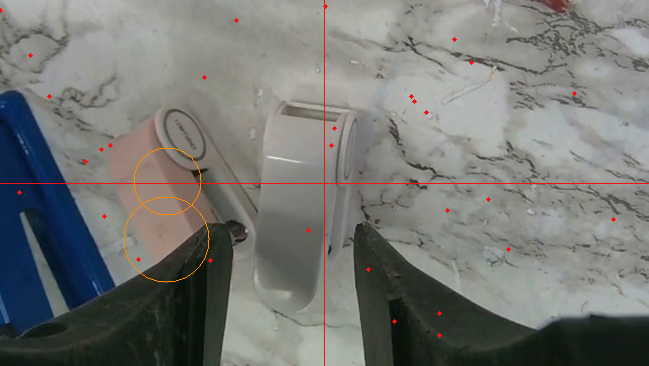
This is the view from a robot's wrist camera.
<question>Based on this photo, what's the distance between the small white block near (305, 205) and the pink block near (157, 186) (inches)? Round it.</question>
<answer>~2 in</answer>
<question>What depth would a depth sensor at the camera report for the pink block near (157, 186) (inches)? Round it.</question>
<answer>~6 in</answer>
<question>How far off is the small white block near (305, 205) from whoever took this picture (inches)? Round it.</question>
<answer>~6 in</answer>
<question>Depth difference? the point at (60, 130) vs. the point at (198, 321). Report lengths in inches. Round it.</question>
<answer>~4 in</answer>
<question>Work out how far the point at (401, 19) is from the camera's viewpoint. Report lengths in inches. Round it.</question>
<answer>~6 in</answer>
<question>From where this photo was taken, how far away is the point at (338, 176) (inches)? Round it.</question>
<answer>~6 in</answer>
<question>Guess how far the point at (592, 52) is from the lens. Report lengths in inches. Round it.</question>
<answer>~6 in</answer>
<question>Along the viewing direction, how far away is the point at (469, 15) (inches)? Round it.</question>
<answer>~6 in</answer>
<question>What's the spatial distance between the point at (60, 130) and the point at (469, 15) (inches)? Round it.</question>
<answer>~7 in</answer>
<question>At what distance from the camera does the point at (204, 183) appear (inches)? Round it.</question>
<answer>~7 in</answer>
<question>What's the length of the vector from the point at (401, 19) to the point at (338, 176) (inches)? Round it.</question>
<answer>~2 in</answer>
